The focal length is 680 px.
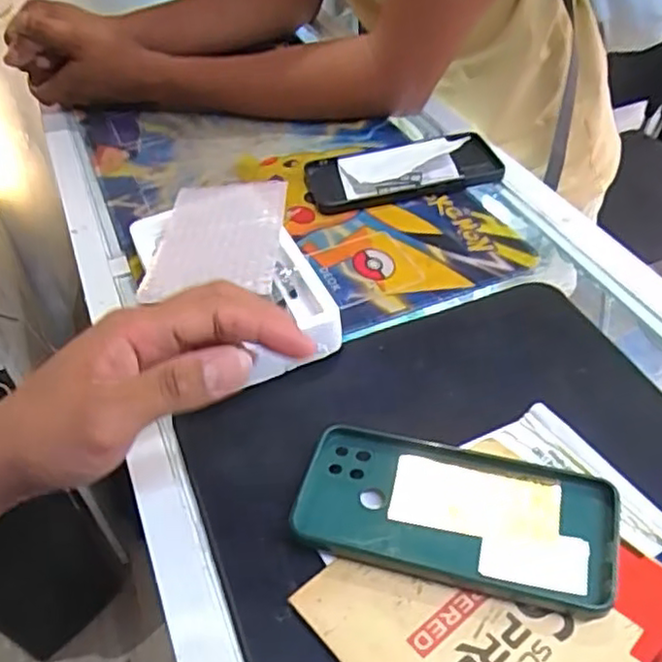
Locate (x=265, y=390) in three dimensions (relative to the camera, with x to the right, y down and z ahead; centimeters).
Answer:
(-4.5, 4.2, 46.1)

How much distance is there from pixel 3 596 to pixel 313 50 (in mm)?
1244

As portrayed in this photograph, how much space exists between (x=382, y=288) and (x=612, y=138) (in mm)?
510

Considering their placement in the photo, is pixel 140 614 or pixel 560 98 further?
pixel 140 614

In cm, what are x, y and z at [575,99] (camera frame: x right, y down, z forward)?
(28.4, -26.8, 81.1)

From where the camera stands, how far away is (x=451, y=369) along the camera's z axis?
46.6cm

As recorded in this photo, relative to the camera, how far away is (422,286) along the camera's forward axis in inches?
20.70

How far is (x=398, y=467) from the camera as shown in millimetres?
394

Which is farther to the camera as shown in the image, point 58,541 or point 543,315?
point 58,541

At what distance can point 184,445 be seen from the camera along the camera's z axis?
1.416 feet

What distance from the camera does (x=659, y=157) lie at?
70.02 inches

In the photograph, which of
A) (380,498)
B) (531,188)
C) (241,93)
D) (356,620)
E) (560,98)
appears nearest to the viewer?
(356,620)

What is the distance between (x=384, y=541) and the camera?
0.357 metres

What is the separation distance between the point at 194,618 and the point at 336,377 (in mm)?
184

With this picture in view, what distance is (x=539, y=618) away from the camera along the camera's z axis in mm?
329

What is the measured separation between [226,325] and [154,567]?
0.156 m

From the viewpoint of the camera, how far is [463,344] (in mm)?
480

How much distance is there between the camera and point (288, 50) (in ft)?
2.305

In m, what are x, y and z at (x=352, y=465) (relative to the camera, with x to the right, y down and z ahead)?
(0.013, 0.081, 0.398)

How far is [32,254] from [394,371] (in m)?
1.293

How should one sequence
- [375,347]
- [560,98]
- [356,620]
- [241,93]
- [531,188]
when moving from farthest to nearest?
[560,98], [241,93], [531,188], [375,347], [356,620]

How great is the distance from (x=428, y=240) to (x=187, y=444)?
26.9 centimetres
